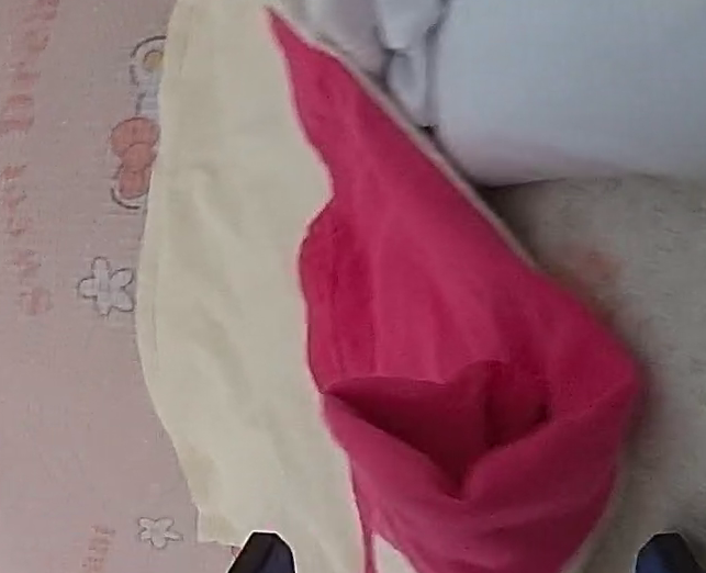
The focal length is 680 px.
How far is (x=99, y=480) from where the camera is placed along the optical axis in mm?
617

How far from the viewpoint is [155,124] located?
49.1cm

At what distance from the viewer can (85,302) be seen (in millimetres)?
544

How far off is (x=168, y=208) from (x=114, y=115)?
0.085 metres

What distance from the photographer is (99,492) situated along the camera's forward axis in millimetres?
623

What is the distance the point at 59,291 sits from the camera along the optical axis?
1.763 feet

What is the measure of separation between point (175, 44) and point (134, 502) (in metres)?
0.430

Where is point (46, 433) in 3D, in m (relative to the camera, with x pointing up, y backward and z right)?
(-0.130, -0.590, -0.297)

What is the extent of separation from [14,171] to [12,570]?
17.86 inches

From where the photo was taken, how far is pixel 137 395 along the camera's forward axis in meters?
0.582

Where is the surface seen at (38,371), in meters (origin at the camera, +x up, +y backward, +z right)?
(-0.069, -0.564, -0.287)

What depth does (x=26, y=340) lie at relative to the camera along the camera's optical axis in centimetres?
55.1

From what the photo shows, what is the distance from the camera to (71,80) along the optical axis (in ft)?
1.550

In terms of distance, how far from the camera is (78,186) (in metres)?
0.505

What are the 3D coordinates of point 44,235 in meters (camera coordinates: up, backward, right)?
(0.046, -0.518, -0.256)
